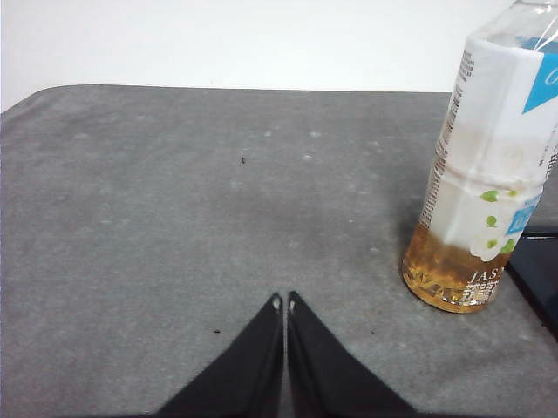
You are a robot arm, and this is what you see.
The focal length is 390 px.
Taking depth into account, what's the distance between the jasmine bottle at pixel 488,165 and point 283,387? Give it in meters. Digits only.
0.164
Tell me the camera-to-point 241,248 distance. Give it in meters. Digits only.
0.324
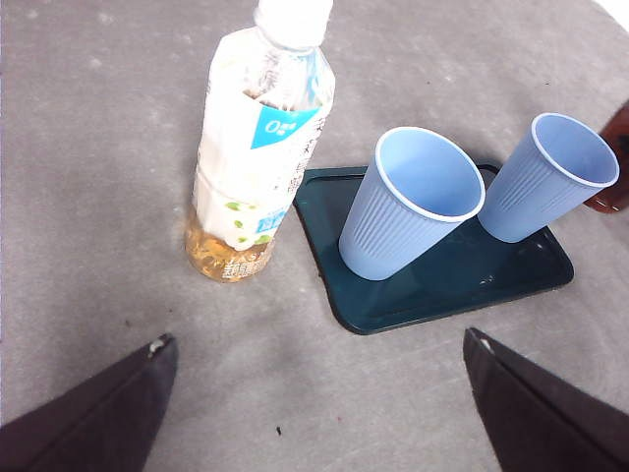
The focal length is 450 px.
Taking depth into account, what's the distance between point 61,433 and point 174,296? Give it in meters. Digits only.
0.250
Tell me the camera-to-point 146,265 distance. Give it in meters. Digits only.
0.325
